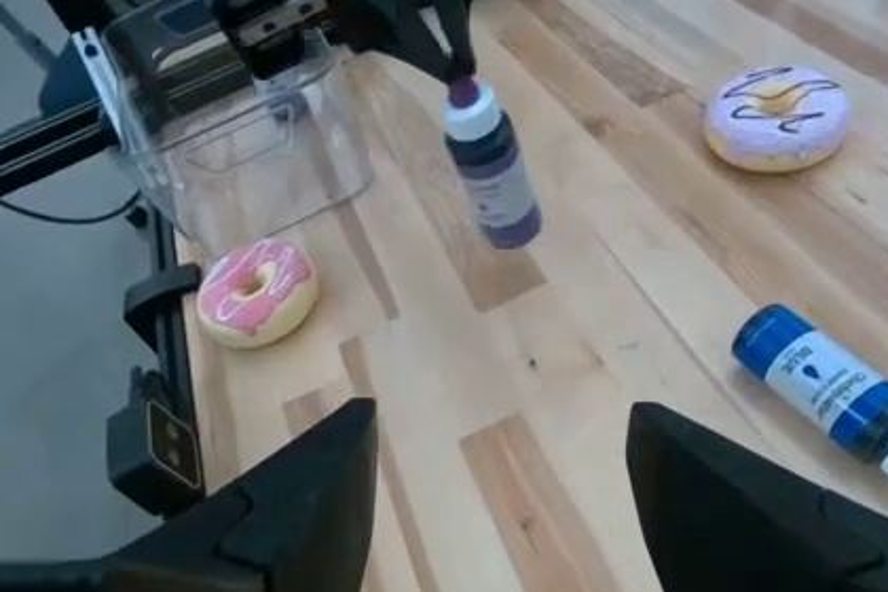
If the gripper's shell got scuffed by the donut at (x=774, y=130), which side, right or left in the camera's view, would the scuff most likely be on?
Answer: right
If the wrist turned the camera toward the donut, would it be turning right or left?
Answer: right
